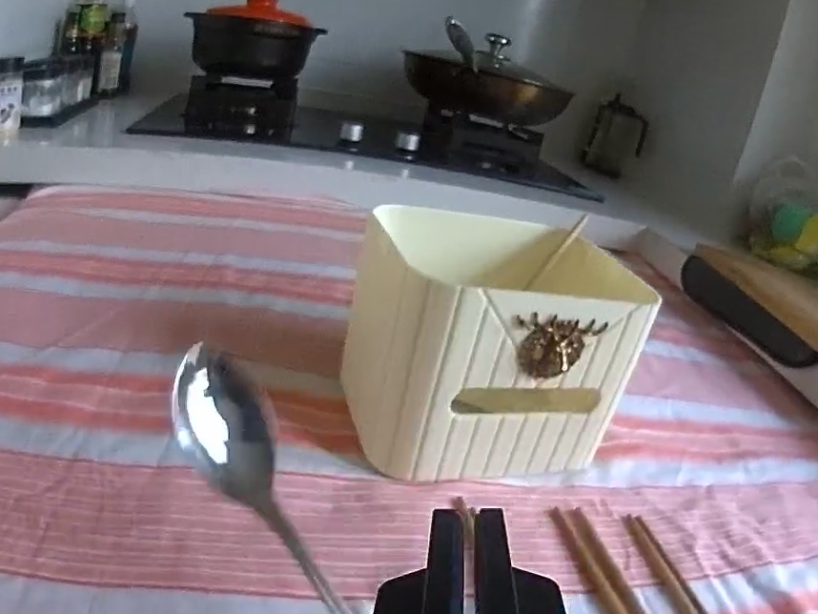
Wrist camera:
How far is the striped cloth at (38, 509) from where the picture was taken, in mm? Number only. 232
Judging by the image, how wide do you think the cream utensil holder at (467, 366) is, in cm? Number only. 17.5
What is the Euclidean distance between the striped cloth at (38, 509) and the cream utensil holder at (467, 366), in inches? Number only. 9.2
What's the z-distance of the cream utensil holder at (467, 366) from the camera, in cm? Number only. 29.7
